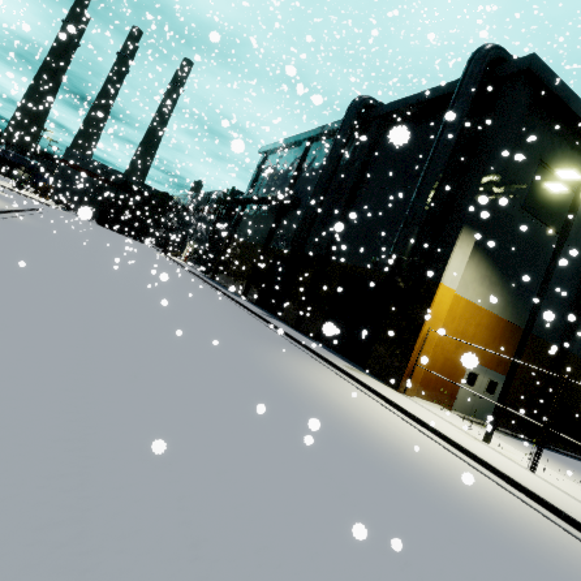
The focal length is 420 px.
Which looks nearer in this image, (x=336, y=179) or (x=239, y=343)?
(x=239, y=343)

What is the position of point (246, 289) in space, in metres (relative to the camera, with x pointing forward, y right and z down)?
(35.89, -3.83, -0.21)

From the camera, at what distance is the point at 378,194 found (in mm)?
25056

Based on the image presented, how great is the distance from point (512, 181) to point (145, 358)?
61.4 ft

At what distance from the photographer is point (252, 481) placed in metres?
5.48

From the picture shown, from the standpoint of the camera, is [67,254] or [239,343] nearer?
[239,343]

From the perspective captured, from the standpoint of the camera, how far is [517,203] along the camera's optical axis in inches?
793

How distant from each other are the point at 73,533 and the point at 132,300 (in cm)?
1139

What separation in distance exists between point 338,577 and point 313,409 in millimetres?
5976

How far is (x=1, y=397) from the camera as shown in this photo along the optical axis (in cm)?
467

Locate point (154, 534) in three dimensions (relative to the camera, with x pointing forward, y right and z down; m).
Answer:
(3.73, -1.17, 2.06)

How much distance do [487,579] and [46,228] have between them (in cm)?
2714

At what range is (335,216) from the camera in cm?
2736

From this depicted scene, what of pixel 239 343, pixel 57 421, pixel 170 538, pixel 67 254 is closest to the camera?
pixel 170 538

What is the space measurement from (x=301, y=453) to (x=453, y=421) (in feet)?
38.4

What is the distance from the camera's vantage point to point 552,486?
41.3 feet

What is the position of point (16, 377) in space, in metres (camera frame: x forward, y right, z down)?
(5.27, -3.49, 1.08)

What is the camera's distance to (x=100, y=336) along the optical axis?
28.0ft

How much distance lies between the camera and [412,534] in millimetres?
6082

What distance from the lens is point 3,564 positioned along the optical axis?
9.26 feet

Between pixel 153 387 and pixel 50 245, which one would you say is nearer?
pixel 153 387

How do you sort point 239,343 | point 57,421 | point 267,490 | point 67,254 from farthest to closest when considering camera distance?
1. point 67,254
2. point 239,343
3. point 267,490
4. point 57,421

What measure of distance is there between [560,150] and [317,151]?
60.2ft
